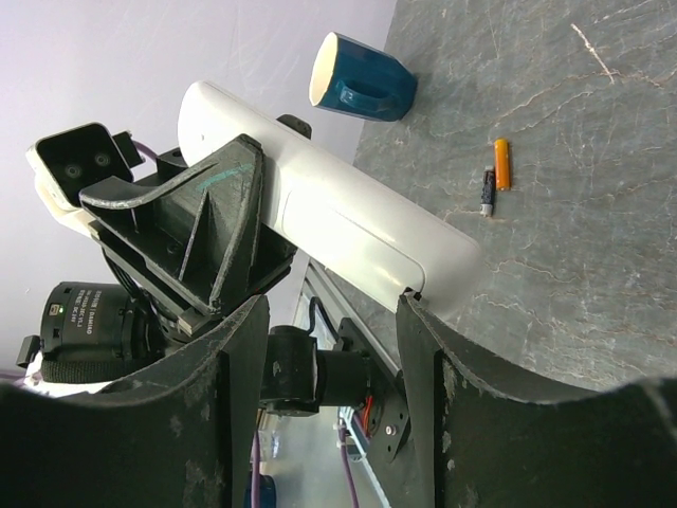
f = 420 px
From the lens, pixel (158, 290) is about 0.21 metres away.
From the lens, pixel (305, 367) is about 0.42 metres away.
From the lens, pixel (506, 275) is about 0.32 metres away.
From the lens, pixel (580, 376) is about 0.25 metres away.
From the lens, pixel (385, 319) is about 0.49 metres away.
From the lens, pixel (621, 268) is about 0.24 metres away.
